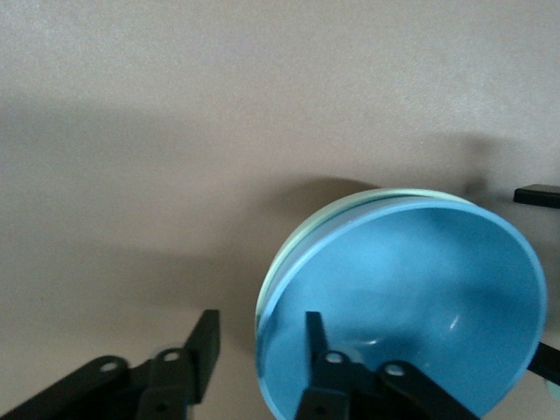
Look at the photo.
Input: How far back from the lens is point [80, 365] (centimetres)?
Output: 22.0 cm
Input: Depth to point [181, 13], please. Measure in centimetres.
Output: 16.7 cm
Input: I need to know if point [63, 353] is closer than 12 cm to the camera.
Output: no
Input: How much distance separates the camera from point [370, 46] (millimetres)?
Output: 176 mm
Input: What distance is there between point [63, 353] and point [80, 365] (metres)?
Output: 0.014 m
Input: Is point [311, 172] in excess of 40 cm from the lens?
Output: no
